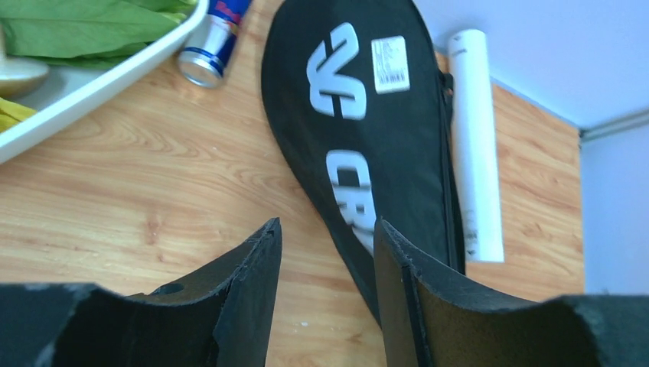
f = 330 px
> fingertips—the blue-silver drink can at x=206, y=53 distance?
30.9 cm.
